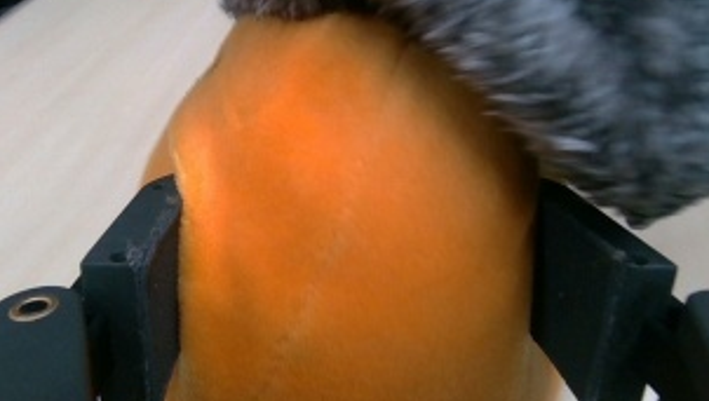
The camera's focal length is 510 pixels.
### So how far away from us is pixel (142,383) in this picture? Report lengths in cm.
Looks like 7 cm.

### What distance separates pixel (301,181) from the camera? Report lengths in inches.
Depth: 3 in.

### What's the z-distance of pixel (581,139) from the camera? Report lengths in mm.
Roughly 74 mm.

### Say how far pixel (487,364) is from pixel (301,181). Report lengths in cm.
Best guess: 4 cm.

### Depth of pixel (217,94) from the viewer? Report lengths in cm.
It's roughly 8 cm from the lens.

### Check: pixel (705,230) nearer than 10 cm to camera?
Nope.

